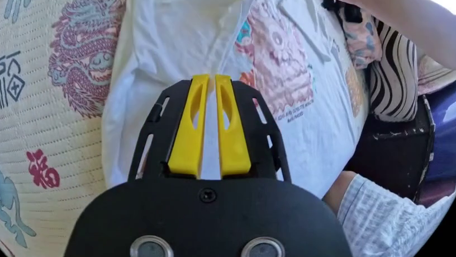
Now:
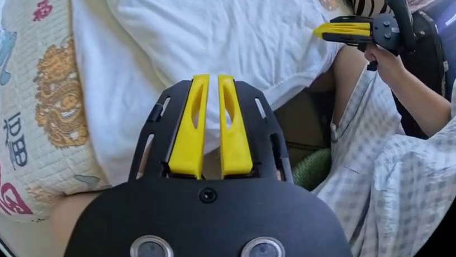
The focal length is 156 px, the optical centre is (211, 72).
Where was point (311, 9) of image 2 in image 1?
[346, 128]
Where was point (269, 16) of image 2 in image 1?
[318, 163]
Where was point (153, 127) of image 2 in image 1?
on the gripper
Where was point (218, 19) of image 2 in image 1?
hidden
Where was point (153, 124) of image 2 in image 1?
on the gripper
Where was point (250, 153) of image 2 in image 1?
on the gripper
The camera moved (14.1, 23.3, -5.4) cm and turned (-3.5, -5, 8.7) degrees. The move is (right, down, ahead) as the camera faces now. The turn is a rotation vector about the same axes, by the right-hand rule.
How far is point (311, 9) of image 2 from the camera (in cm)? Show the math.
Match in image 1: (346, 128)
Lens distortion: too large to triangulate
Depth by eye ~ 33.4 cm
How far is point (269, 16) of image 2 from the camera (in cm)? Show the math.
Match in image 1: (318, 163)
Lens distortion: too large to triangulate
Depth by eye ~ 27.5 cm
